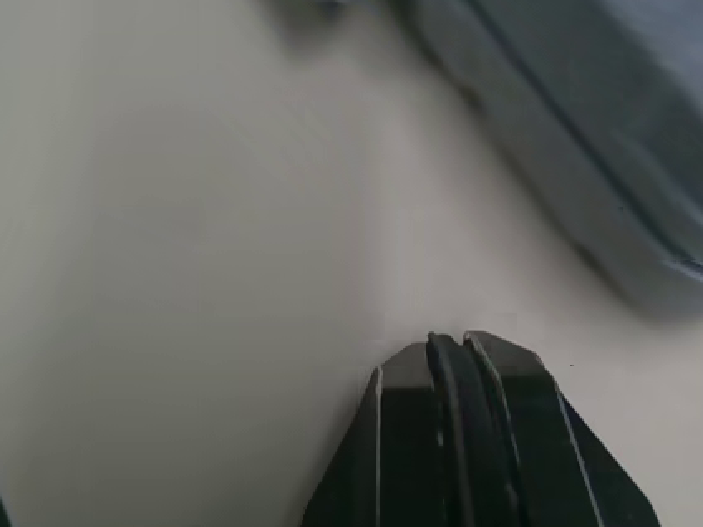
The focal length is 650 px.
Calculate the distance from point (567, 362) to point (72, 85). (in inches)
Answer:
3.9 inches
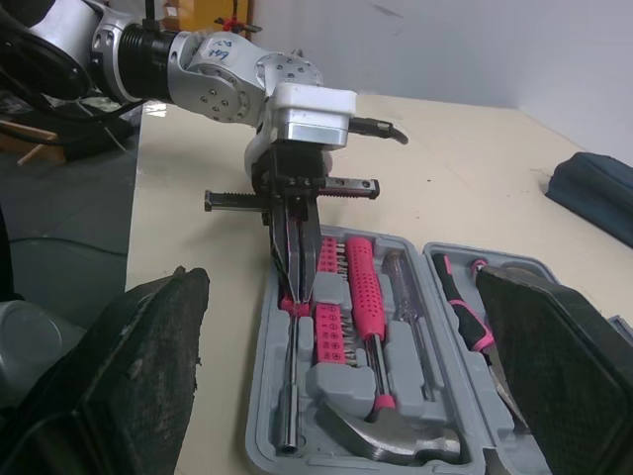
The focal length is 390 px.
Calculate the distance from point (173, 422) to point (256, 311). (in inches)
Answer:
7.2 inches
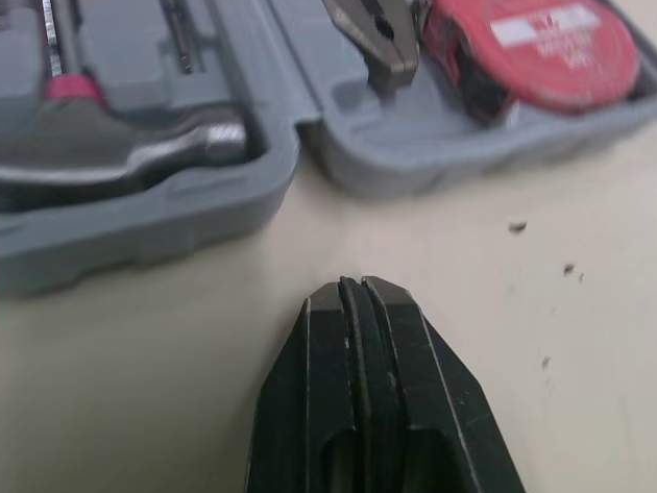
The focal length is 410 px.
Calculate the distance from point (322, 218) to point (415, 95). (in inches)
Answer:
2.1 inches
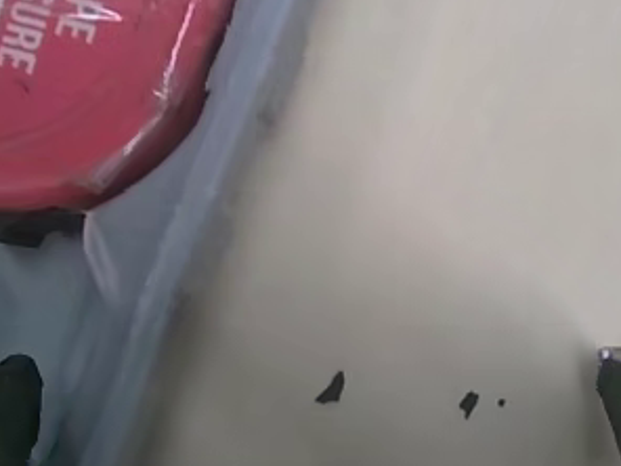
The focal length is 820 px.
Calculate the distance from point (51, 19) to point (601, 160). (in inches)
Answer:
2.6 inches
